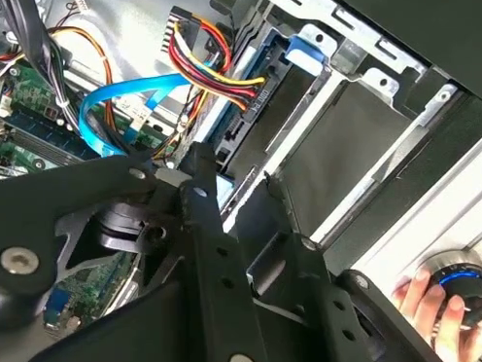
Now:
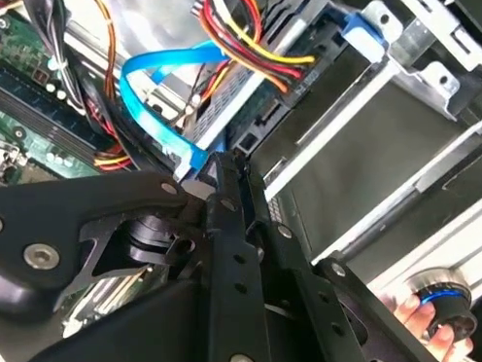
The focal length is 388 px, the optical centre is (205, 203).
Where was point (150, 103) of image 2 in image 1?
[150, 124]
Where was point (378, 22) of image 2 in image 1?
[314, 42]
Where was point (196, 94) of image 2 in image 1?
[184, 114]
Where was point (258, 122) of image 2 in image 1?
[228, 137]
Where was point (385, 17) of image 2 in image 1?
[319, 36]
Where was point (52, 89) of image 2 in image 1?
[62, 122]
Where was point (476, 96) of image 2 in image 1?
[413, 93]
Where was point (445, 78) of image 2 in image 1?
[384, 80]
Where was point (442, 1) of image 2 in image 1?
[362, 19]
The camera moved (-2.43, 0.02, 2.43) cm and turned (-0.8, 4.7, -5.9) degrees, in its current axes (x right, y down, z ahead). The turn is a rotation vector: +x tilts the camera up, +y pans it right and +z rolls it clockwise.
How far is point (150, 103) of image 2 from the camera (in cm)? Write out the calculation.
Same point in image 1: (150, 124)
Lens distortion: small
With the camera's turn undone = (150, 124) rotated by (0.8, -4.7, 5.9) degrees = (126, 110)
Parallax in x = 126 - 150 = -24 px
Pixels from centre = 126 - 205 = -79 px
Depth = (focal length × move right - pixels from centre × move ahead) / parallax = (388 × (-2.43) - (-79) × 2.43) / (-24) = (-942.84 - (-191.97)) / (-24) = -750.87 / (-24) = 31.3 cm
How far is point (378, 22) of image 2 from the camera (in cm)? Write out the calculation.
Same point in image 1: (314, 42)
Lens distortion: small
With the camera's turn undone = (314, 42) rotated by (0.8, -4.7, 5.9) degrees = (297, 49)
Parallax in x = 297 - 378 = -81 px
Pixels from centre = 297 - 205 = 92 px
Depth = (focal length × move right - pixels from centre × move ahead) / parallax = (388 × (-2.43) - 92 × 2.43) / (-81) = (-942.84 - 223.56) / (-81) = -1166.4 / (-81) = 14.4 cm
